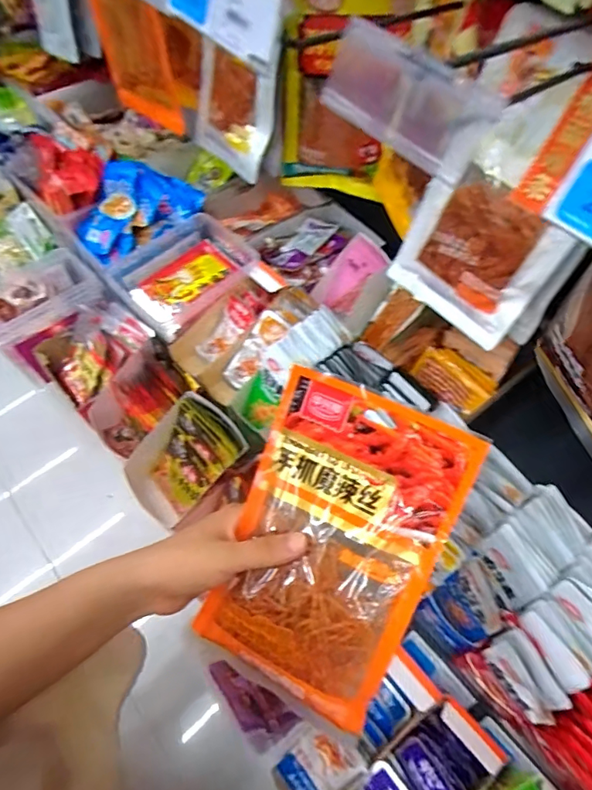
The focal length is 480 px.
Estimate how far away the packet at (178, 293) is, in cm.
77.1
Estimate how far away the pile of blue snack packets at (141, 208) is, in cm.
81.8
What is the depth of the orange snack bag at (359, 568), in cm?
35.1
